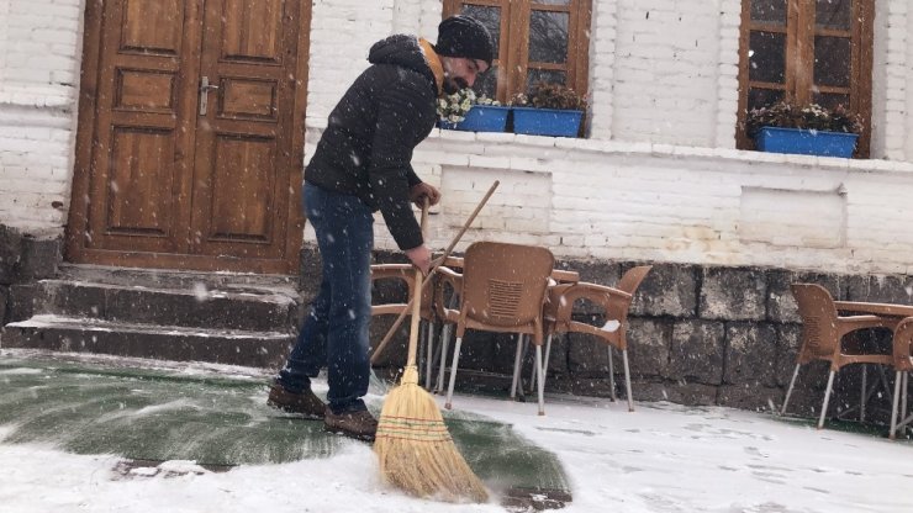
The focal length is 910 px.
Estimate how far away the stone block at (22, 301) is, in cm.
614.1
